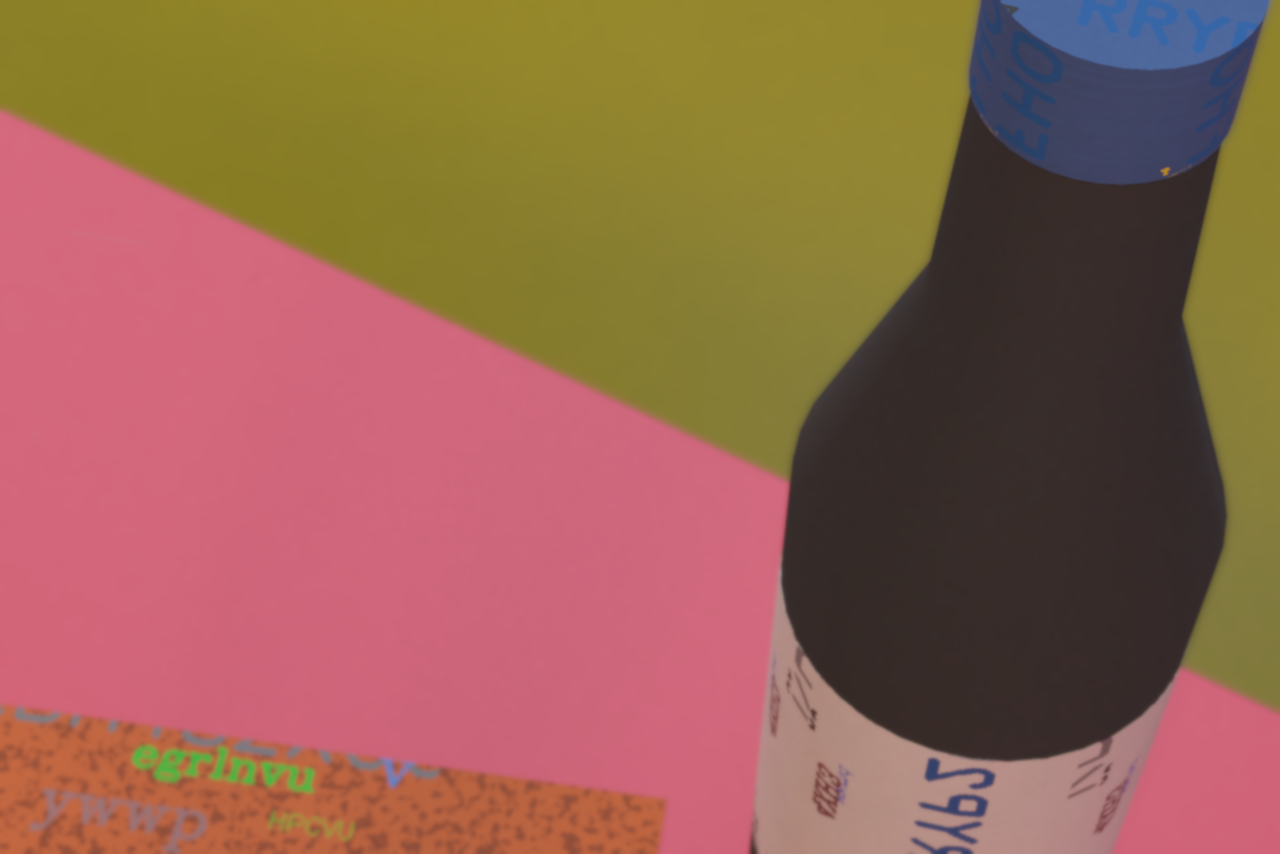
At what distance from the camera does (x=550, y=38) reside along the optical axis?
4.885 ft

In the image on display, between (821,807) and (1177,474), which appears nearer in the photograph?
(1177,474)

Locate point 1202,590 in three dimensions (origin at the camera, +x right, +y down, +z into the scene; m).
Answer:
(0.075, 0.022, 0.314)

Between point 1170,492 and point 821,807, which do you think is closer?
point 1170,492

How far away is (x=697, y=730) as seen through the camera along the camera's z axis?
1.507 ft

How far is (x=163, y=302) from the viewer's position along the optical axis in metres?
0.52

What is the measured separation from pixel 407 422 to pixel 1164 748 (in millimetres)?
171

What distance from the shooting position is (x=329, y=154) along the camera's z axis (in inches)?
56.07

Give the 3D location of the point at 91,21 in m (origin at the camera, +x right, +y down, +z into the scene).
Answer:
(-0.347, -0.257, 1.492)

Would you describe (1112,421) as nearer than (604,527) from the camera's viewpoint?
Yes

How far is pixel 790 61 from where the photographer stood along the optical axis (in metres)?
1.48

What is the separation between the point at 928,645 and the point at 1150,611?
0.03 metres

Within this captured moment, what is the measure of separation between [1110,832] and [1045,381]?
10.8 cm

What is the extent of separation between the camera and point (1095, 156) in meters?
0.25

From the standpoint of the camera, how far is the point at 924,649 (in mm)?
308

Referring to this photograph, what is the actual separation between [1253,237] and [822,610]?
1.13 metres

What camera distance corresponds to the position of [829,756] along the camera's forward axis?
344 millimetres

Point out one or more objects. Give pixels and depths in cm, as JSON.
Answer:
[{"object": "bottle", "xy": [1014, 463], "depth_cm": 29.0}]
